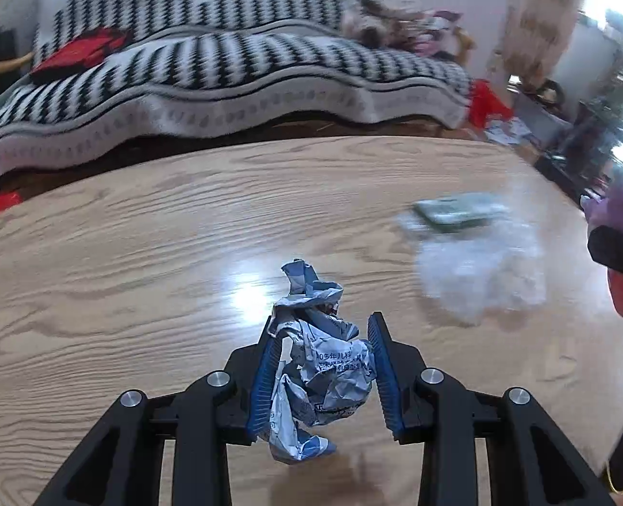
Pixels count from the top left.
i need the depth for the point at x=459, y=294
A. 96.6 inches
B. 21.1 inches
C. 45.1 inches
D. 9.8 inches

D

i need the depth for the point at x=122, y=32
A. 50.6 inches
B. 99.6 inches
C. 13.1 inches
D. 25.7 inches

D

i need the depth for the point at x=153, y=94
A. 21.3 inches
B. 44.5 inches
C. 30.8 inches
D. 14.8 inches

A

